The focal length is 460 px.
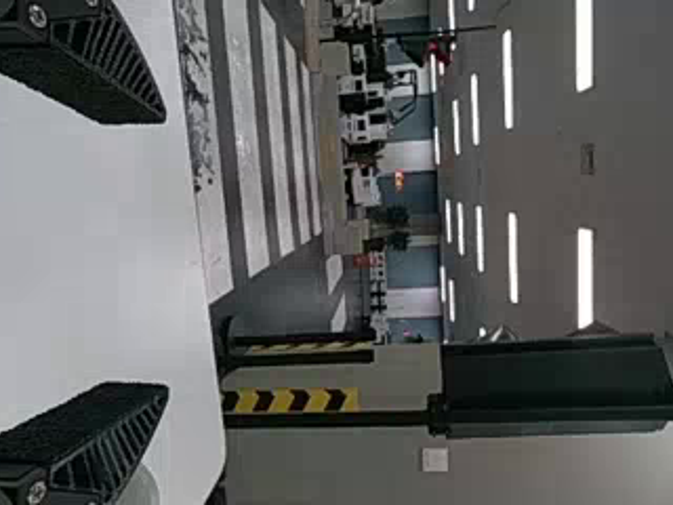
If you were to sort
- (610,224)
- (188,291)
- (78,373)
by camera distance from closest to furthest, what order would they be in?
1. (78,373)
2. (188,291)
3. (610,224)

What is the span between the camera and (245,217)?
3.22 metres

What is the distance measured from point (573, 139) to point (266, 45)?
9.467ft

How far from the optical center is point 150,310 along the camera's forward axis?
516mm

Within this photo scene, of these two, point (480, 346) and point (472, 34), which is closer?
point (480, 346)

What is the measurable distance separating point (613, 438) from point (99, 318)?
2.51 m

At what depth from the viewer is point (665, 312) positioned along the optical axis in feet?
9.30

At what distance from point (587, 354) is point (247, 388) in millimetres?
1702

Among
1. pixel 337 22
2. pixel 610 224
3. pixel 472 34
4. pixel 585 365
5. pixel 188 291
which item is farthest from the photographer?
pixel 472 34

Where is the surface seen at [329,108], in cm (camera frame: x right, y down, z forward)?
(-12.6, -237.8, 750.7)

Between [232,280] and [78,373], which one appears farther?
[232,280]

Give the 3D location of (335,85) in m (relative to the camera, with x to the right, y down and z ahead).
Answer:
(-0.023, -2.894, 7.867)

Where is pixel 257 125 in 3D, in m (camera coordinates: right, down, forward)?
(-0.637, -1.027, 3.668)

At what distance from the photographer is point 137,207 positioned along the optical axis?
50.5 centimetres

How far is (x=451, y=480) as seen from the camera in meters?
2.30

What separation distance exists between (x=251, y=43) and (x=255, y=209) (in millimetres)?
1334

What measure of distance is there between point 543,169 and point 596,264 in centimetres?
156.6

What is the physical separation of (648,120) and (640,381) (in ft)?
7.17

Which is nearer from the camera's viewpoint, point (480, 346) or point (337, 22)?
point (480, 346)

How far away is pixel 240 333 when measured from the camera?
2984mm

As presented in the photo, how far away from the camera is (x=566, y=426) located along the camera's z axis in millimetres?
1496

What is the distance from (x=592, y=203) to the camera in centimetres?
381.6

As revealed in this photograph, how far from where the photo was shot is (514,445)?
2.26 metres
